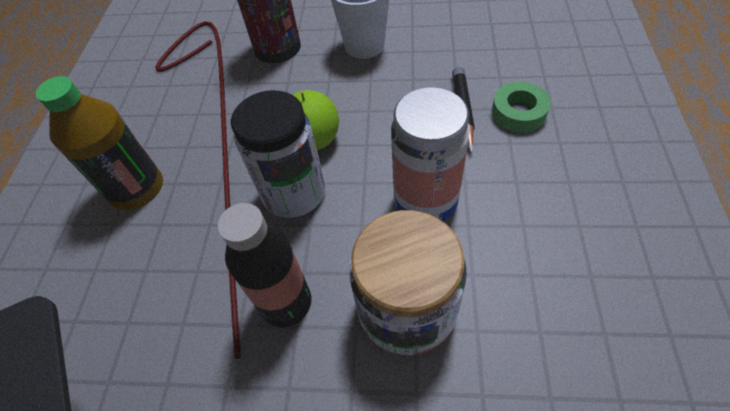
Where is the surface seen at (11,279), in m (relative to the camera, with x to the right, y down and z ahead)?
(-0.350, 0.073, 0.464)

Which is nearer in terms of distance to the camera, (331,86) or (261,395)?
(261,395)

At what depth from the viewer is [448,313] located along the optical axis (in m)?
0.336

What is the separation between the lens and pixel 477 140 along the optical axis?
0.517m

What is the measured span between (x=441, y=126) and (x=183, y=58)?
1.385 feet

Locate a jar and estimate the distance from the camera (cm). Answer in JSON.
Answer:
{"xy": [279, 152], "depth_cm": 39.5}

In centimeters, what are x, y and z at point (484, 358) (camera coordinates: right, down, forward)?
(9.9, 12.7, 38.8)

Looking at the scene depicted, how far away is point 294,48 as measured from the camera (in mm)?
612

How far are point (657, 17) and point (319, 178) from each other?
6.245ft

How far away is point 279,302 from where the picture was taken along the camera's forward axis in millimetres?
371

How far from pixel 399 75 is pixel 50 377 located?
1.521 ft

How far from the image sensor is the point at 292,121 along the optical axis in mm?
391

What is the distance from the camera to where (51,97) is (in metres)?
0.391

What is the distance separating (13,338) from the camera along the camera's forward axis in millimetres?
311

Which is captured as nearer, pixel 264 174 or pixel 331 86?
pixel 264 174

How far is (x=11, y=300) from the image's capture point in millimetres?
451

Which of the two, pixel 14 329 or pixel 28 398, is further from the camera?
pixel 14 329

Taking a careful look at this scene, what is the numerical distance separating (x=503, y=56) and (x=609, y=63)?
0.410ft
